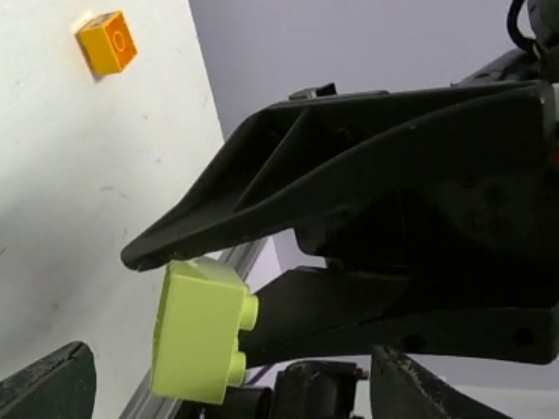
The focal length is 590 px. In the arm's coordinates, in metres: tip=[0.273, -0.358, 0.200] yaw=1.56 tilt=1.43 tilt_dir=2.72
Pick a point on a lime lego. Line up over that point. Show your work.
Lime lego: at (199, 330)
Where the gripper would land: (213, 357)
Gap right in the image ≈ -0.002 m
Gap up in the image ≈ 0.007 m
Image right, in the arm's axes = (cos(yaw), sin(yaw)) = (cos(1.56), sin(1.56)) = (0.011, 1.000)
Image up, in the arm's axes = (-sin(yaw), cos(yaw)) = (-1.000, 0.011)
Move = gap right × image right + gap up × image up = -0.002 × (0.011, 1.000) + 0.007 × (-1.000, 0.011) = (-0.007, -0.002) m
New position = tip + move = (0.273, -0.358) + (-0.007, -0.002) = (0.266, -0.360) m
Length of the move = √((-0.007)² + (-0.002)²) = 0.007 m
Lined up before the move (within 0.02 m)? 0.007 < 0.02, so yes
